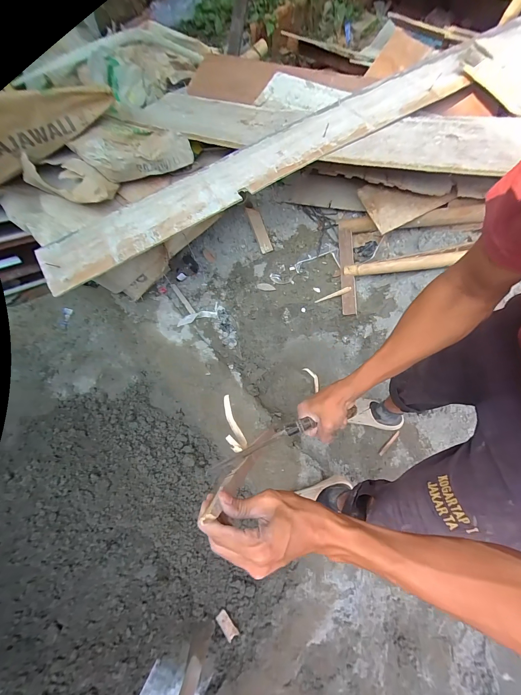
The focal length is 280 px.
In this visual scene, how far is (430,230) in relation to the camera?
117.1 centimetres

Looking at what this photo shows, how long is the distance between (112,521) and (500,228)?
3.707 ft

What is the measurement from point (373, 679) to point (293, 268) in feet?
4.881

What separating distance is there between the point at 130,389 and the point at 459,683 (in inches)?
59.35

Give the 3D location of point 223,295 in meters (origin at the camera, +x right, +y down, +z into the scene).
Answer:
(-0.172, -0.241, 1.292)

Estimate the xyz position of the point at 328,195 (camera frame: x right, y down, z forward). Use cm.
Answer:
(31.4, -70.6, 128.8)

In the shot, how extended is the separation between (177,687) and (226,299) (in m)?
1.298

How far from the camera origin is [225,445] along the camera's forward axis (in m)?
1.052

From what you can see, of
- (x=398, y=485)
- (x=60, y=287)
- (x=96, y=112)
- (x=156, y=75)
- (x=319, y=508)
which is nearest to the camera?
(x=319, y=508)

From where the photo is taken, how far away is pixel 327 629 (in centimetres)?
87.8

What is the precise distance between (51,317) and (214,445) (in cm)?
84.6

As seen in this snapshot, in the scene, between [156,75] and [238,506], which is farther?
[156,75]

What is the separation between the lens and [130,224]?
0.900 m

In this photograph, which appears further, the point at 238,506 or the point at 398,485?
the point at 398,485

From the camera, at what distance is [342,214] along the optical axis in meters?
1.326

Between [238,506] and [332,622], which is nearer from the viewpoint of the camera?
[238,506]

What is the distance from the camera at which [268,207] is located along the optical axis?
4.300 ft

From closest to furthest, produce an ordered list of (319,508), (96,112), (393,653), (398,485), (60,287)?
1. (319,508)
2. (398,485)
3. (60,287)
4. (393,653)
5. (96,112)

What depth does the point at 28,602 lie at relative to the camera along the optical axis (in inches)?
35.81

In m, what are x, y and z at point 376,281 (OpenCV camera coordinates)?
(0.525, -0.301, 1.262)

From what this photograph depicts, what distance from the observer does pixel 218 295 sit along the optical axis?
129.2cm

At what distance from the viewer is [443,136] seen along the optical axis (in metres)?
0.941

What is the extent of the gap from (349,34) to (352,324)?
1.890m
